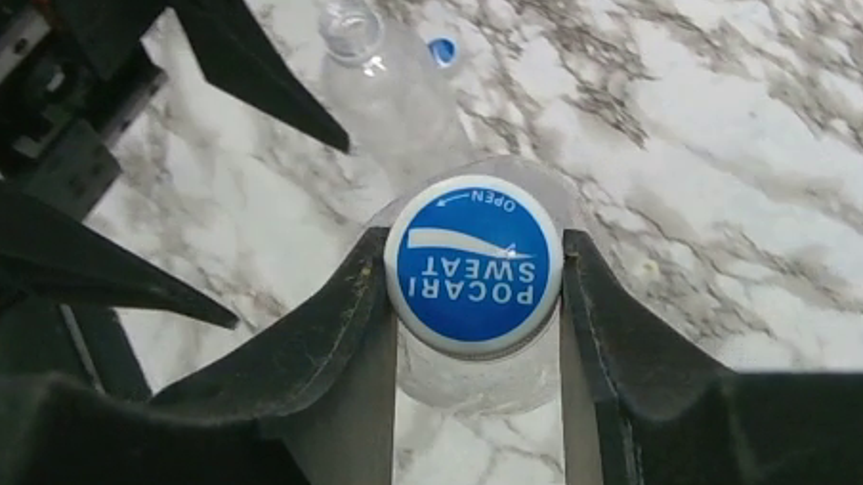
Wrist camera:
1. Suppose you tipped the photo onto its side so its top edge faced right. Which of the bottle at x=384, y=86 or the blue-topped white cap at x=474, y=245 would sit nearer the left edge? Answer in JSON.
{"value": "the blue-topped white cap"}
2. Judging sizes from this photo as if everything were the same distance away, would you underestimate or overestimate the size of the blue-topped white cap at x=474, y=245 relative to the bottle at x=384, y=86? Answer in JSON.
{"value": "overestimate"}
